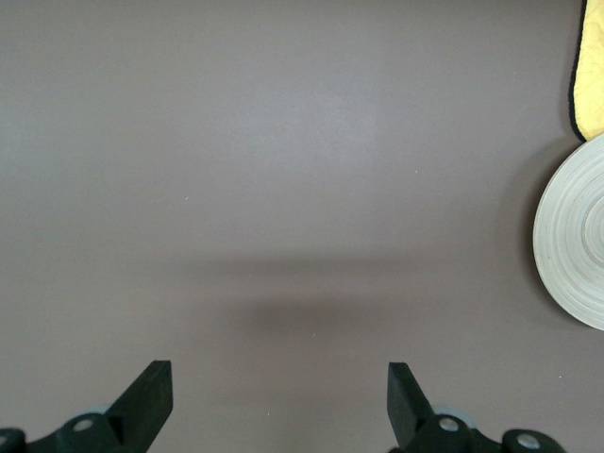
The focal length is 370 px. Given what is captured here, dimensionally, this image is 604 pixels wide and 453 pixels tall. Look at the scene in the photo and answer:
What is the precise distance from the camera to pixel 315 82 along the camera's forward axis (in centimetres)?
50.8

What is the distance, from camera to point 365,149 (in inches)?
20.45

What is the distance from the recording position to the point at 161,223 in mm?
537

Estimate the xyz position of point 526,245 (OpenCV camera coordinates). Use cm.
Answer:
(32.7, 2.2, 53.7)

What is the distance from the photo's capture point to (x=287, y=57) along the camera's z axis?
1.652ft

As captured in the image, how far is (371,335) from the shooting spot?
1.831 feet

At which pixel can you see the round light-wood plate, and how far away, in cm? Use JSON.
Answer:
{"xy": [578, 248], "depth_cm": 52.2}

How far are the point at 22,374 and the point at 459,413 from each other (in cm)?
69.3

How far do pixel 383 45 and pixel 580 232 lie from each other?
38.6 centimetres

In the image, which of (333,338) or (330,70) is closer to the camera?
(330,70)

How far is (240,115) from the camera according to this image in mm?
515

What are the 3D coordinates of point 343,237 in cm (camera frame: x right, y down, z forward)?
(5.7, 1.0, 53.8)

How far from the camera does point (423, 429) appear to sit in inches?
4.09

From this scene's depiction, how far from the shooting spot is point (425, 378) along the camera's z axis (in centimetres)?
56.7

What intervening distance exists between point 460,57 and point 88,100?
20.67 inches

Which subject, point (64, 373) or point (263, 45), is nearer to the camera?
point (263, 45)

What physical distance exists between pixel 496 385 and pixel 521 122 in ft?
1.309
